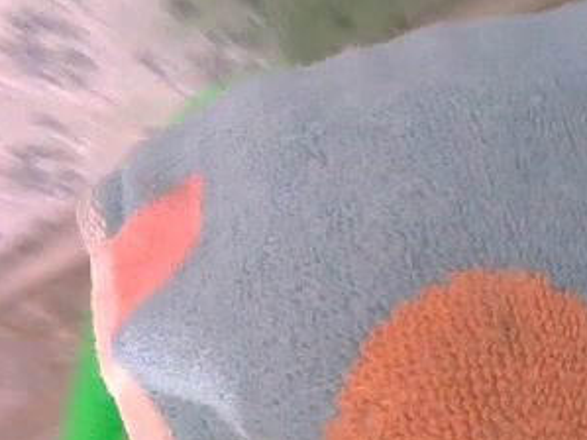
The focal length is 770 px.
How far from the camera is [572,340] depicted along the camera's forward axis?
0.260ft

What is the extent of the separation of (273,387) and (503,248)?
1.23 inches

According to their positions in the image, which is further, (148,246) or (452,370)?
(148,246)

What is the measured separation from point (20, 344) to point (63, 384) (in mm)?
39

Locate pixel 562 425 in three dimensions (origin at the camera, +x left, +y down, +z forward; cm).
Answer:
(-2.7, 2.0, 7.3)

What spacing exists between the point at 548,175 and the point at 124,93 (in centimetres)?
32.4

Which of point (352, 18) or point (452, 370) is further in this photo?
point (352, 18)

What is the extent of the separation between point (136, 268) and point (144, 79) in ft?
0.934

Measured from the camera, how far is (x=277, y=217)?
0.328 feet

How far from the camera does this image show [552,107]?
0.097m

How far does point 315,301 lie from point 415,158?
0.074 feet

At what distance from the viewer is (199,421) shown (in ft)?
0.336

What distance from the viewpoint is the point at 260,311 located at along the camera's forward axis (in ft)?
0.309

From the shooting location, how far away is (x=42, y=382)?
0.418 meters

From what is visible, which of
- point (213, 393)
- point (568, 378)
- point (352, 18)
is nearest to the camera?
point (568, 378)

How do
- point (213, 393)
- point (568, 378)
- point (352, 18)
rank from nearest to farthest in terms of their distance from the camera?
1. point (568, 378)
2. point (213, 393)
3. point (352, 18)

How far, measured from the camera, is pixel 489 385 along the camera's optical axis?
2.97 inches

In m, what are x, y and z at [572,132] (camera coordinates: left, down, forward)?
(-0.035, -0.011, 0.095)

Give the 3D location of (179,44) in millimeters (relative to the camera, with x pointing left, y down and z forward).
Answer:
(53, -82, 375)

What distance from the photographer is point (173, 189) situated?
0.391ft

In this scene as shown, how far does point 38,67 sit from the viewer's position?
0.360 meters

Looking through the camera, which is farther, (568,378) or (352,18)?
(352,18)
